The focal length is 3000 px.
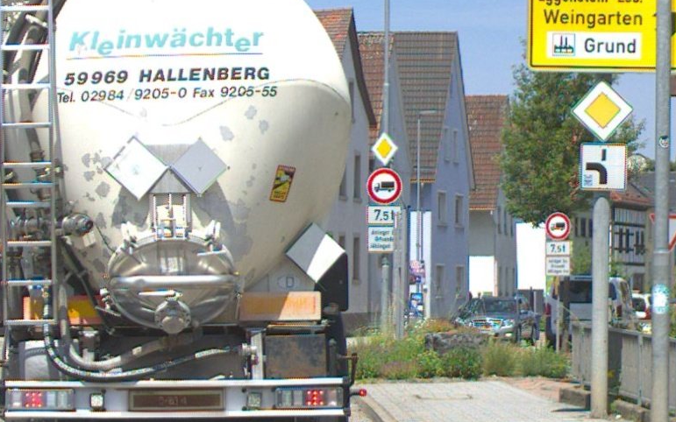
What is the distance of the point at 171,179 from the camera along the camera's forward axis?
64.0 ft

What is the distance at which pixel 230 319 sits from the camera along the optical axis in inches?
790

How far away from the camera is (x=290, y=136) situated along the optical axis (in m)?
19.7

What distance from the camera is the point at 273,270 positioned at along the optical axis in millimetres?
19929

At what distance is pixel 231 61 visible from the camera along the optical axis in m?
19.7

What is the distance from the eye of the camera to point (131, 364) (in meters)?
19.9

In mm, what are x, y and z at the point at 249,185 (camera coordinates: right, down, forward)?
(-579, -167, 19685)

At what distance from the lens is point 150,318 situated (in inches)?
786

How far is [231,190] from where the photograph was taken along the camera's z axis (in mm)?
19519

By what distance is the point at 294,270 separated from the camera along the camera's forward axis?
2026cm
